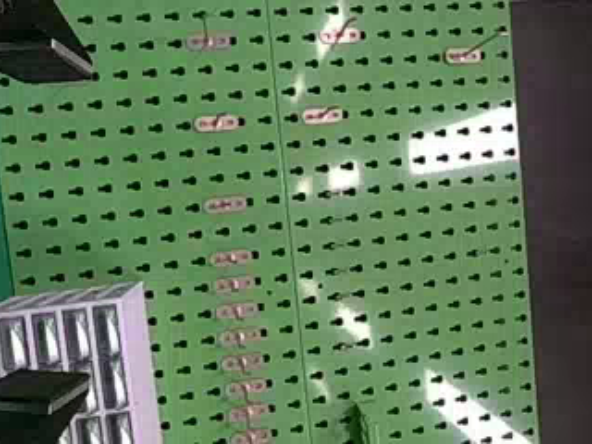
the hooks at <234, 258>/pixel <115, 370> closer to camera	pixel <115, 370>
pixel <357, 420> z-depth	30.9 in
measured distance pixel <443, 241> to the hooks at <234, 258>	16.5 in
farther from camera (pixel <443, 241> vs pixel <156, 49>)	pixel <443, 241>
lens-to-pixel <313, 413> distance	30.7 in
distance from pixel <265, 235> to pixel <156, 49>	15.4 in
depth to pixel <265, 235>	29.6 in
